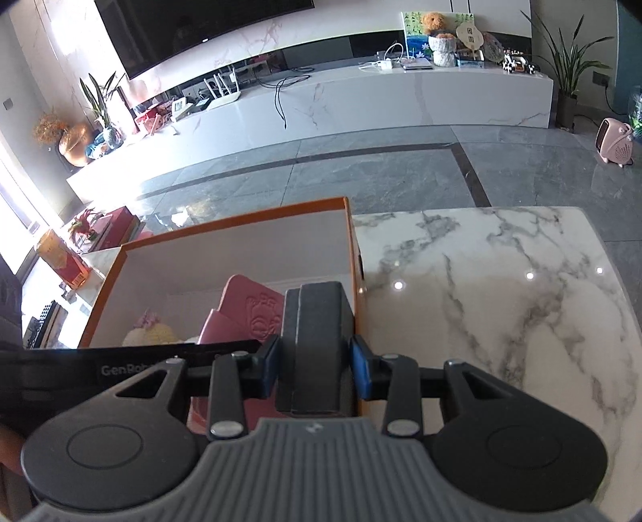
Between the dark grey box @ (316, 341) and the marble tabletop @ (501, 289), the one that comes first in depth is the dark grey box.
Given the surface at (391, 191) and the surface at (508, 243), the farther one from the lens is the surface at (391, 191).
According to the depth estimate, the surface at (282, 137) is 1515 millimeters from the camera.
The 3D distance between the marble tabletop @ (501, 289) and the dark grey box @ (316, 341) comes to 275 millimeters.
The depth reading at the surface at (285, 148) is 1498 millimeters.
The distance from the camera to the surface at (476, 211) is 383 millimeters.
